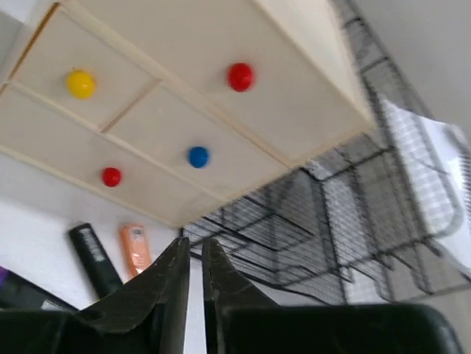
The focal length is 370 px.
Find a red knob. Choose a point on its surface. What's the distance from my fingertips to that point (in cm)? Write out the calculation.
Where the fingertips would meet: at (193, 244), depth ≈ 14.9 cm
Red knob: at (239, 76), depth ≈ 24.5 cm
Ahead = object depth − fingertip depth = 24.5 − 14.9 = 9.6 cm
Right of the fingertips ≈ 2.7 cm
Down from the fingertips ≈ -10.1 cm
Total distance = √(ahead² + right² + down²) = √(9.6² + 2.7² + (-10.1)²) = 14.2 cm
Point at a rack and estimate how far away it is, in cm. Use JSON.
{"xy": [340, 232], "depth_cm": 78.5}
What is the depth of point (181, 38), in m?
0.229
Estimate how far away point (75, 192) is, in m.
0.357
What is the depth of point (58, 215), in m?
0.334
